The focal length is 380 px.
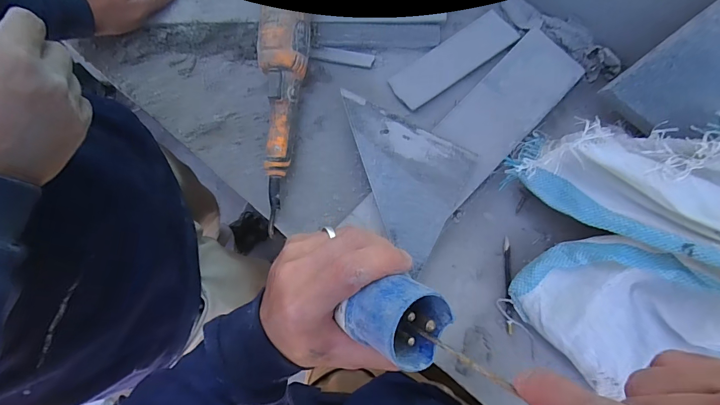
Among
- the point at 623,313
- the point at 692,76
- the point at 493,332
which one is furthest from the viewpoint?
the point at 493,332

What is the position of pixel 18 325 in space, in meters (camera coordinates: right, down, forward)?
(-0.274, 0.099, 0.307)

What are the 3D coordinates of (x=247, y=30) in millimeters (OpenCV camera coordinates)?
(-155, -237, 527)

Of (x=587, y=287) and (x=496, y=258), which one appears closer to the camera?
(x=587, y=287)

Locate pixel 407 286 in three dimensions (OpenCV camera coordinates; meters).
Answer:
(0.025, 0.044, 0.202)

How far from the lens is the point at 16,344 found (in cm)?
31.0

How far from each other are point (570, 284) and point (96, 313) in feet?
1.640

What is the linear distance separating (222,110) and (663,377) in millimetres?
526

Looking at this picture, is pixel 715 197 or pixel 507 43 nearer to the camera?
pixel 715 197

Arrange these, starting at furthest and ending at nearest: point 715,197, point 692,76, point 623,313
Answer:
point 623,313
point 692,76
point 715,197

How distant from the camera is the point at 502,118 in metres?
0.505

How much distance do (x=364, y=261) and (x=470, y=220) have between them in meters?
0.338

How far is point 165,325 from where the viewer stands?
1.377 ft

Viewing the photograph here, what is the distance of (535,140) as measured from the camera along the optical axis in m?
0.469

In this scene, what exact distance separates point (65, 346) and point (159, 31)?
0.407 metres

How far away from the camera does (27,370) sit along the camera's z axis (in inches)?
12.72

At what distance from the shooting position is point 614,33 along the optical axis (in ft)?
1.615

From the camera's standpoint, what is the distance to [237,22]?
1.717 ft

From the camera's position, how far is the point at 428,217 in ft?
1.559

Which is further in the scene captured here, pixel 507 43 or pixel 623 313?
pixel 507 43

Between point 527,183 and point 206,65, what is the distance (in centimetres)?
45.2

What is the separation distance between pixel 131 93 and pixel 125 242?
0.255 meters

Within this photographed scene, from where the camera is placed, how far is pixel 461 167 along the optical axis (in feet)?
1.592
